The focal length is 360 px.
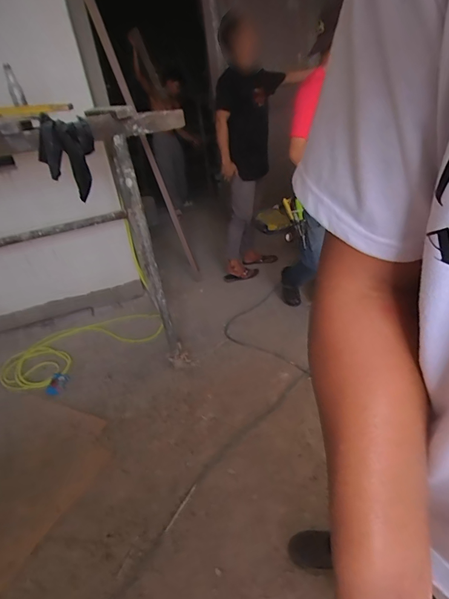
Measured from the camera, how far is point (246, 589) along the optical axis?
3.471 feet

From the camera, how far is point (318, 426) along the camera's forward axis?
4.924 feet

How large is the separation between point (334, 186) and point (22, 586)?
1.482 m

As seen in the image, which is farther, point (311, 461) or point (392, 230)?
point (311, 461)

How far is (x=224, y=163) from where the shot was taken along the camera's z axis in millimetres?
2472

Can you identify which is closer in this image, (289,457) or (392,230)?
(392,230)

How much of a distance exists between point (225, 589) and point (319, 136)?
1.267 meters

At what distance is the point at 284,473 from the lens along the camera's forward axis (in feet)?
4.443

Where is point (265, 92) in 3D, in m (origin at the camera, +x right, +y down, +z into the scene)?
(0.253, -1.282, 2.214)

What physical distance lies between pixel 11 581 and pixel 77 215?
1689 millimetres

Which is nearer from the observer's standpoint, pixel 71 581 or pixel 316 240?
pixel 71 581

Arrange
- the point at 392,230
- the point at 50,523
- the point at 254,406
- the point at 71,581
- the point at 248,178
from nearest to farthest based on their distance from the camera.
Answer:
the point at 392,230 → the point at 71,581 → the point at 50,523 → the point at 254,406 → the point at 248,178

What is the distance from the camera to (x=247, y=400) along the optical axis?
1.699 metres

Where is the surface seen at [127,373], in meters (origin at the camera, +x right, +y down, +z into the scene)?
(-0.516, 0.396, 1.914)

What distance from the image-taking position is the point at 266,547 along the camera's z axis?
1149 mm

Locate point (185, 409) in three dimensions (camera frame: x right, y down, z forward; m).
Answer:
(-0.195, 0.552, 1.791)

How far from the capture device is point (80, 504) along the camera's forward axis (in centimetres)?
130.9

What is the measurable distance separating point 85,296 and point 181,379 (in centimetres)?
104.5

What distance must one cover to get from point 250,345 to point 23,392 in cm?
117.7

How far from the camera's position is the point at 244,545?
115.6 cm

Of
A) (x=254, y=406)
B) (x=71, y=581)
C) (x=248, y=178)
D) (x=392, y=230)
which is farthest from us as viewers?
(x=248, y=178)

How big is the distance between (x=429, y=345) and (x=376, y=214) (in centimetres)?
8.9

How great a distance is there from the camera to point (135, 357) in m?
2.027
